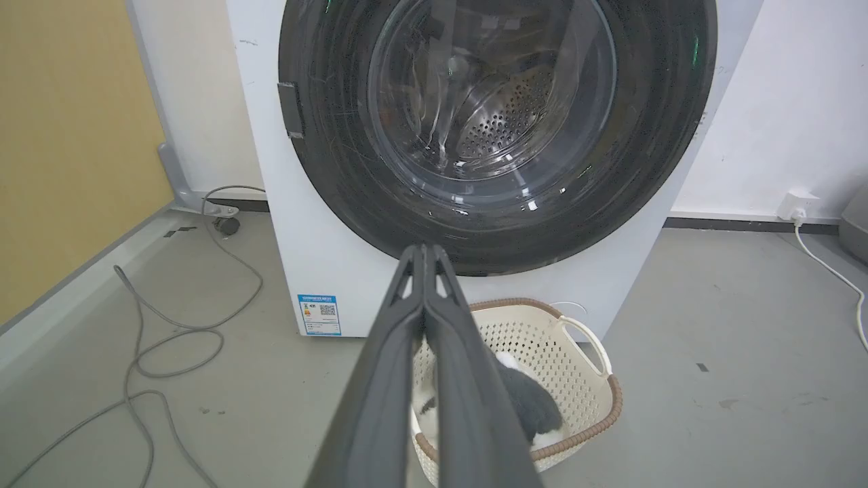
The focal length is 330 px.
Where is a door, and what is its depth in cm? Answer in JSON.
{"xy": [338, 169], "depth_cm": 43.7}
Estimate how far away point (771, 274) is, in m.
0.949
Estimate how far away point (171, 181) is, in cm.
97.6
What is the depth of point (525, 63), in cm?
43.7
